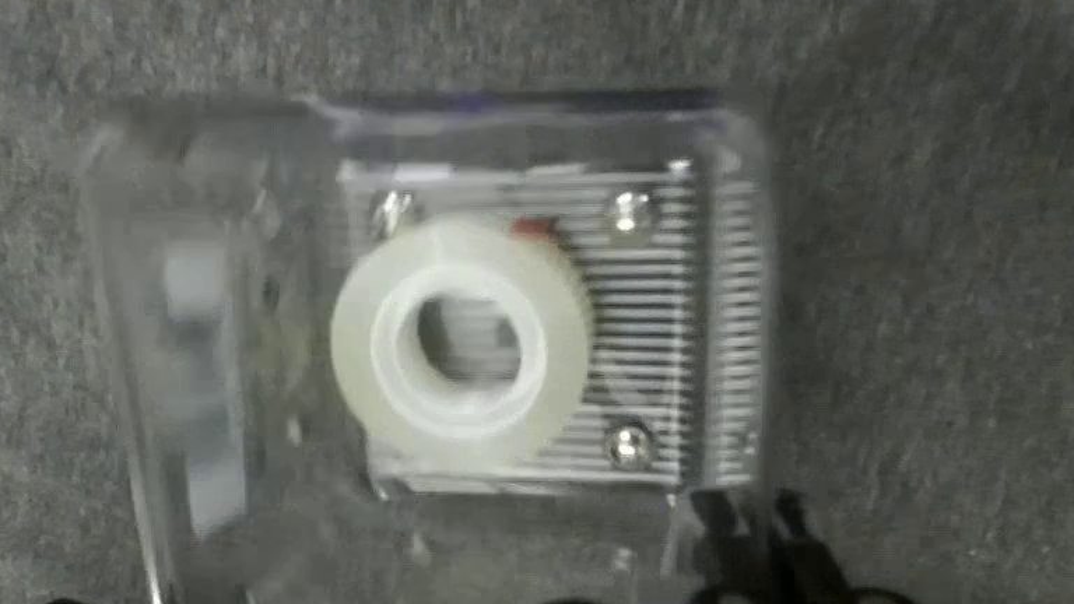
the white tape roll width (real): 61 millimeters
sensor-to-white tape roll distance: 247 millimeters
